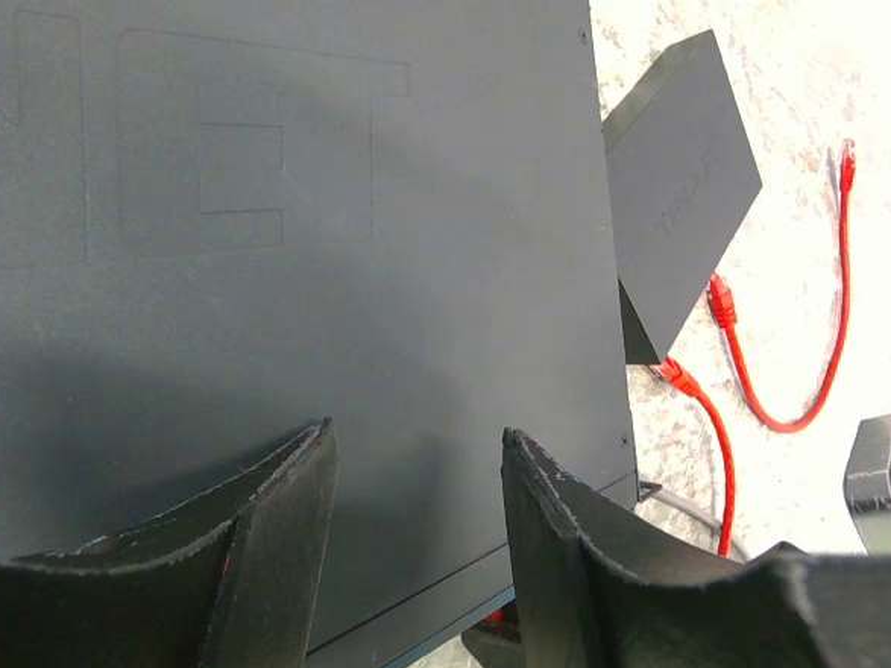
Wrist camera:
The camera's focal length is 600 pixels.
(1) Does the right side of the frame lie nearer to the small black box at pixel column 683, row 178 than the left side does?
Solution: yes
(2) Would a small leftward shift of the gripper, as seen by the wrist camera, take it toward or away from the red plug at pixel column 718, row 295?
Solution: away from
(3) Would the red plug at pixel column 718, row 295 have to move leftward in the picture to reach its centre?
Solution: yes
